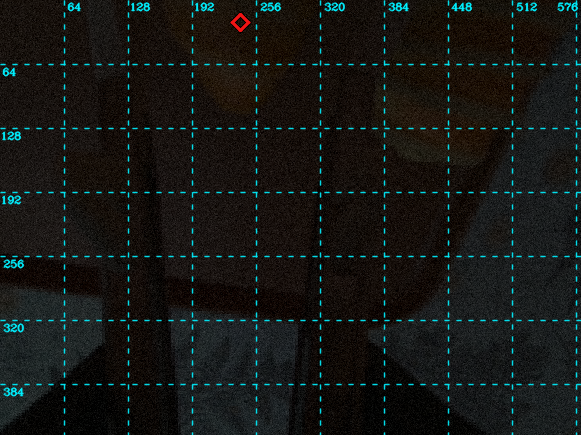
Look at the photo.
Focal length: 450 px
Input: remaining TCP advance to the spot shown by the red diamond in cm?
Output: 8.0 centimetres
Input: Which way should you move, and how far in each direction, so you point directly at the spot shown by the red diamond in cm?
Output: 0.3 centimetres to the right / 6.1 centimetres up
